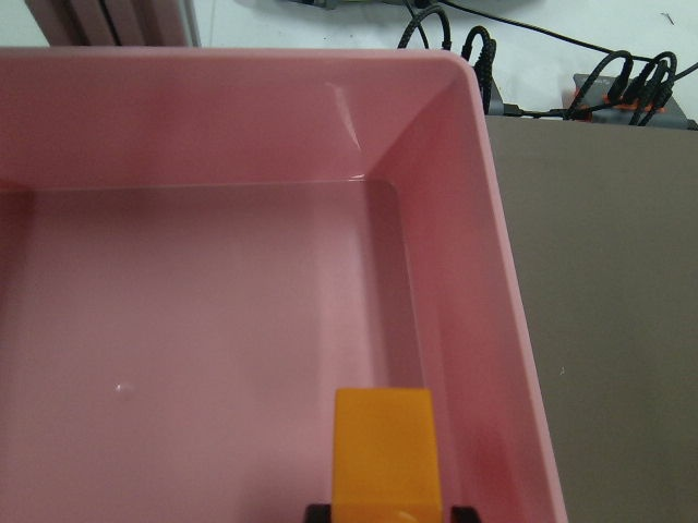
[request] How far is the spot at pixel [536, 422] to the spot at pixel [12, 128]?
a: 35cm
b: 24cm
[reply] b
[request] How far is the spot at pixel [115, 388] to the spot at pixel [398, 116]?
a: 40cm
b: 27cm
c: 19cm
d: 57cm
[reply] c
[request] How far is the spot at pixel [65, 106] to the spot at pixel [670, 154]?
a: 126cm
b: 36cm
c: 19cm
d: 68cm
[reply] b
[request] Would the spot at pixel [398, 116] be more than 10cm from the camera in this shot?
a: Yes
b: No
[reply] a
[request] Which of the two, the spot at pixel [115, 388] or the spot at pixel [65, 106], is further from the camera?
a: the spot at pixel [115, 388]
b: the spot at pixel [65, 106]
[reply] a
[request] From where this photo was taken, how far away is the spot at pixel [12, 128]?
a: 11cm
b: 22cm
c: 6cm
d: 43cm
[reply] b
